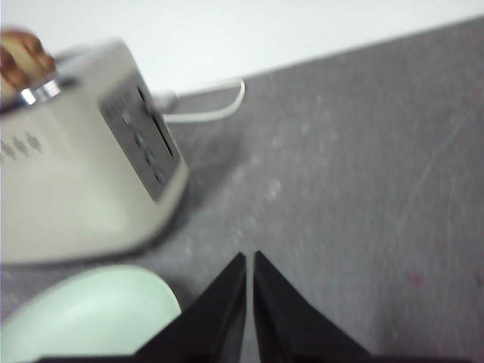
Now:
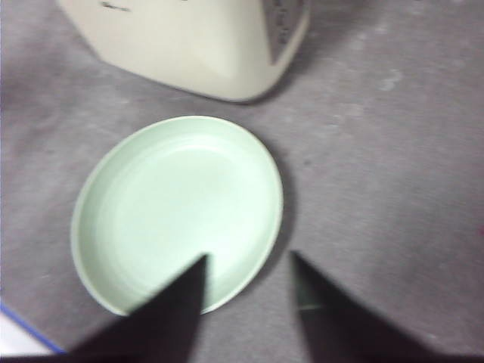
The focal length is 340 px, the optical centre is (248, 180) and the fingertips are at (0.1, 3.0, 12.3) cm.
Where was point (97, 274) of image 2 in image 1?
out of view
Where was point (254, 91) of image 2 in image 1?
[144, 230]
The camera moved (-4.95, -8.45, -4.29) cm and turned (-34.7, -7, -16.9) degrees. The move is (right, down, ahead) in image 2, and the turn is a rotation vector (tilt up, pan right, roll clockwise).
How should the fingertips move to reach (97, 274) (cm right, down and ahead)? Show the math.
Match in image 1: out of view, so can't triangulate
Estimated depth ≈ 31.2 cm
Right of the camera ≈ -13.7 cm
Down from the camera ≈ 8.6 cm
From the fingertips = (right, down, depth) − fingertips = (-13.7, 8.6, 31.2) − (0.1, 3.0, 12.3) = (-13.8, 5.6, 18.9) cm
Between the fingers? no
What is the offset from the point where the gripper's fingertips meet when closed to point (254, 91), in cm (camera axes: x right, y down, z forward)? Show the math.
Match in image 1: (144, 230)
Lens distortion: small
Without the rotation = (144, 230) rotated by (34.7, 7, 16.9) degrees = (201, -15)
Shift in y = -15 − 91 = -106 px
Pixels from centre = -15 − 180 = -195 px
Depth = (focal length × move down − pixels from centre × move ahead) / shift = (340 × (-8.45) − (-195) × (-4.29)) / (-106) = (-2873 − 836.55) / (-106) = -3709.55 / (-106) = 35.0 cm
Right of the camera = (x − centre x) × depth / focal length = (254 − 248) × 35.0 / 340 = 0.6 cm
Down from the camera = (y − centre y) × depth / focal length = (91 − 180) × 35.0 / 340 = -9.2 cm
From the fingertips = (right, down, depth) − fingertips = (0.6, -9.2, 35.0) − (0.1, 3.0, 12.3) = (0.5, -12.2, 22.7) cm
Between the fingers? no
